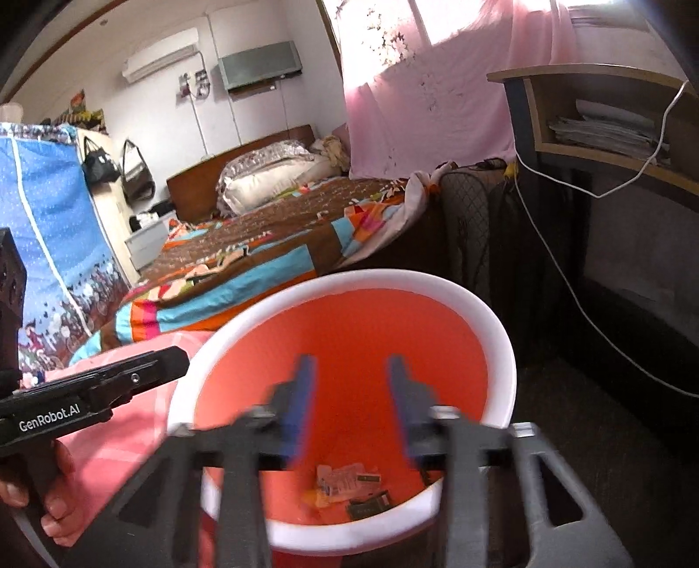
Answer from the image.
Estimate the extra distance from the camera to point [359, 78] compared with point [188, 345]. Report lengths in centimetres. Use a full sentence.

Behind point [188, 345], at a greater camera distance, sits point [359, 78], by 88.0 cm.

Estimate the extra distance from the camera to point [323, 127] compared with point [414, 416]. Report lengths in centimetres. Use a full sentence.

Behind point [414, 416], at a greater camera distance, sits point [323, 127], by 197.0 cm.

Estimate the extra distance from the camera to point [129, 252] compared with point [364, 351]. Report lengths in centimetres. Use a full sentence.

Behind point [364, 351], at a greater camera distance, sits point [129, 252], by 131.5 cm.

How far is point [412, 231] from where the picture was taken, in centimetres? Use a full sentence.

Relative to the camera, point [412, 231] sits at a depth of 61.9 cm.

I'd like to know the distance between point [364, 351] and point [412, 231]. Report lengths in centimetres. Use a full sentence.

Measured in 3D, the distance from point [364, 351] to point [412, 231] is 39.7 cm.

